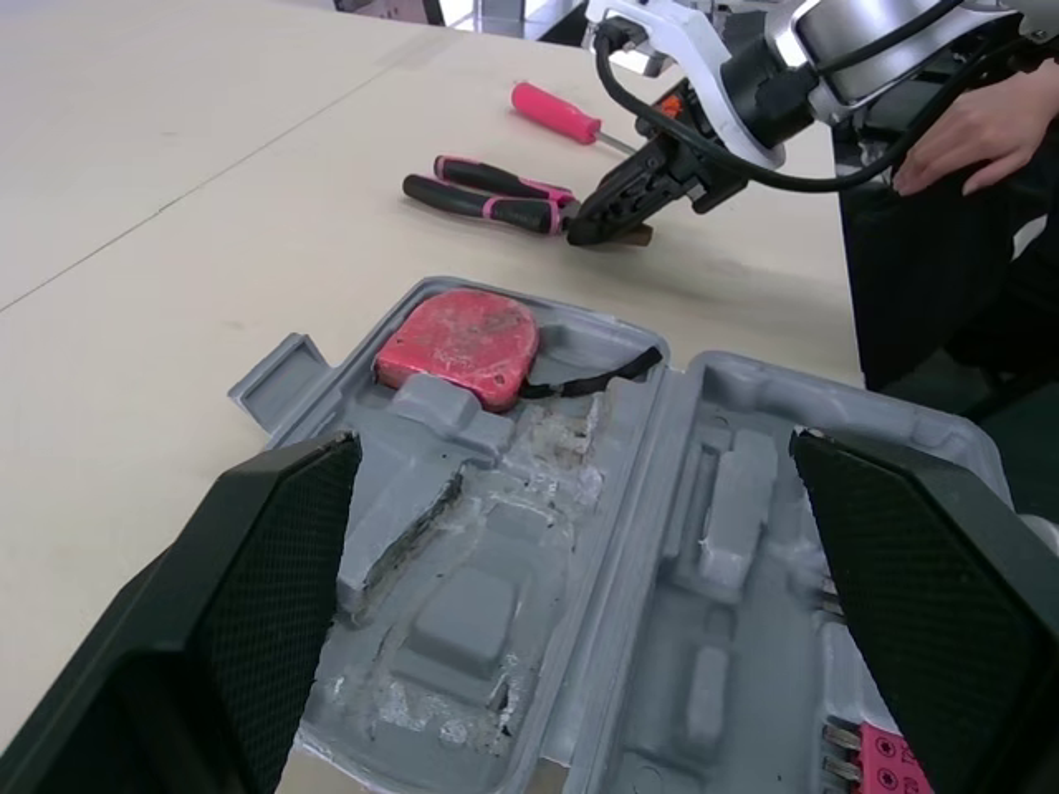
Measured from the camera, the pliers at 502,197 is 39 cm away.
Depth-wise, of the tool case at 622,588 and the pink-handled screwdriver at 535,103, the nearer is the tool case.
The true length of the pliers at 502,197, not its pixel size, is 11 cm.
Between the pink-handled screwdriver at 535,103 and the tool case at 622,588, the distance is 43 cm.
